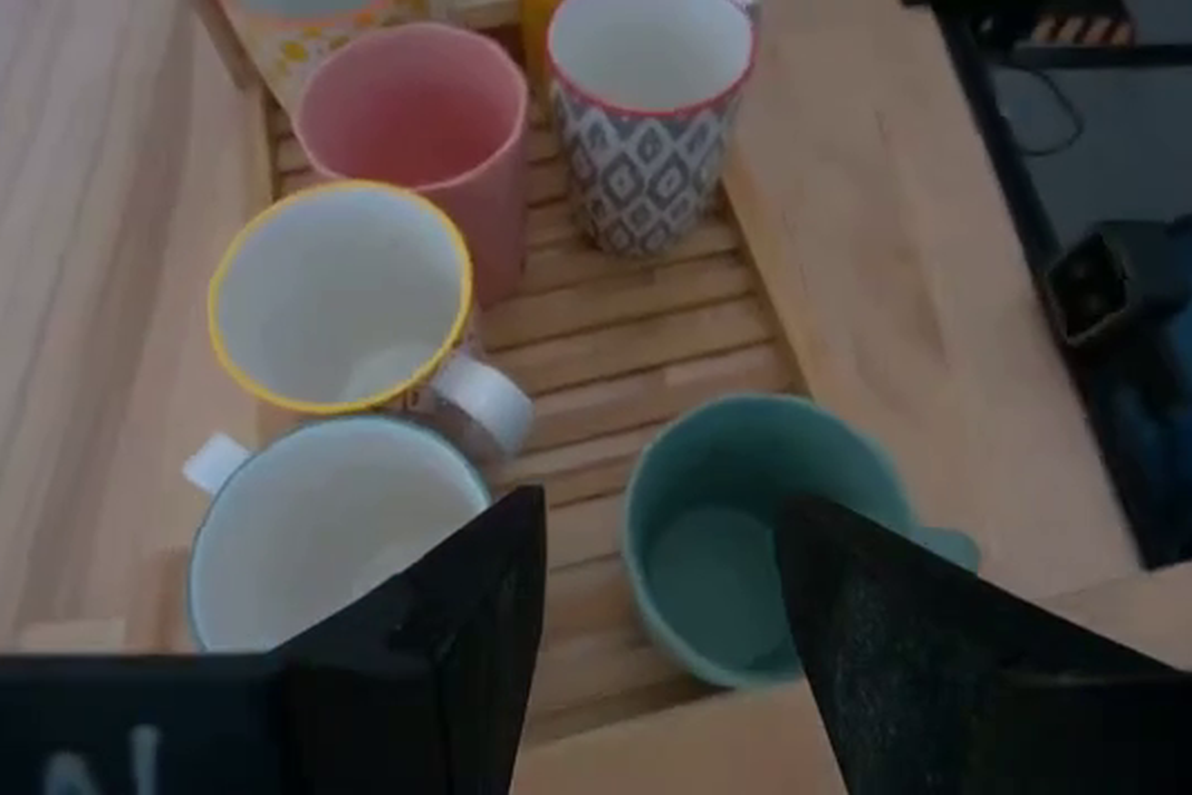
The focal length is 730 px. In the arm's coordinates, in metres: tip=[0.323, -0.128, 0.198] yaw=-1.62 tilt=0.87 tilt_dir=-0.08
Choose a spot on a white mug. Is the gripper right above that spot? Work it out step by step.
White mug: pixel (338, 505)
Where the gripper would land: (618, 700)
Offset right in the image ≈ -0.089 m
Offset up in the image ≈ 0.043 m
Image right, in the arm's axes = (cos(yaw), sin(yaw)) = (cos(-1.62), sin(-1.62)) = (-0.049, -0.999)
Image up, in the arm's axes = (-sin(yaw), cos(yaw)) = (0.999, -0.049)
Move = offset right * image right + offset up * image up = -0.089 * (-0.049, -0.999) + 0.043 * (0.999, -0.049) = (0.047, 0.087) m
Target = tip + move = (0.323, -0.128) + (0.047, 0.087) = (0.370, -0.041) m
Distance to move = sqrt(0.047^2 + 0.087^2) = 0.099 m
Lined up (within 0.02 m)? 0.099 >= 0.02, so no
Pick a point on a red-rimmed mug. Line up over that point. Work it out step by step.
Red-rimmed mug: pixel (650, 50)
Where the gripper would land: (618, 700)
Offset right in the image ≈ 0.010 m
Offset up in the image ≈ 0.231 m
Image right, in the arm's axes = (cos(yaw), sin(yaw)) = (cos(-1.62), sin(-1.62)) = (-0.049, -0.999)
Image up, in the arm's axes = (-sin(yaw), cos(yaw)) = (0.999, -0.049)
Move = offset right * image right + offset up * image up = 0.010 * (-0.049, -0.999) + 0.231 * (0.999, -0.049) = (0.230, -0.021) m
Target = tip + move = (0.323, -0.128) + (0.230, -0.021) = (0.553, -0.149) m
Distance to move = sqrt(0.230^2 + (-0.021)^2) = 0.231 m
Lined up before moving (within 0.02 m)? 0.231 >= 0.02, so no
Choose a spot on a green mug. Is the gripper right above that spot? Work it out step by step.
Green mug: pixel (753, 449)
Where the gripper would land: (618, 700)
Offset right in the image ≈ 0.045 m
Offset up in the image ≈ 0.074 m
Image right, in the arm's axes = (cos(yaw), sin(yaw)) = (cos(-1.62), sin(-1.62)) = (-0.049, -0.999)
Image up, in the arm's axes = (-sin(yaw), cos(yaw)) = (0.999, -0.049)
Move = offset right * image right + offset up * image up = 0.045 * (-0.049, -0.999) + 0.074 * (0.999, -0.049) = (0.072, -0.049) m
Target = tip + move = (0.323, -0.128) + (0.072, -0.049) = (0.395, -0.177) m
Distance to move = sqrt(0.072^2 + (-0.049)^2) = 0.087 m
Lined up (within 0.02 m)? 0.087 >= 0.02, so no
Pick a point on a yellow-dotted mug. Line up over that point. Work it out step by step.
Yellow-dotted mug: pixel (342, 284)
Where the gripper would land: (618, 700)
Offset right in the image ≈ -0.109 m
Offset up in the image ≈ 0.139 m
Image right, in the arm's axes = (cos(yaw), sin(yaw)) = (cos(-1.62), sin(-1.62)) = (-0.049, -0.999)
Image up, in the arm's axes = (-sin(yaw), cos(yaw)) = (0.999, -0.049)
Move = offset right * image right + offset up * image up = -0.109 * (-0.049, -0.999) + 0.139 * (0.999, -0.049) = (0.144, 0.102) m
Target = tip + move = (0.323, -0.128) + (0.144, 0.102) = (0.467, -0.026) m
Distance to move = sqrt(0.144^2 + 0.102^2) = 0.176 m
Lined up before moving (within 0.02 m)? 0.176 >= 0.02, so no
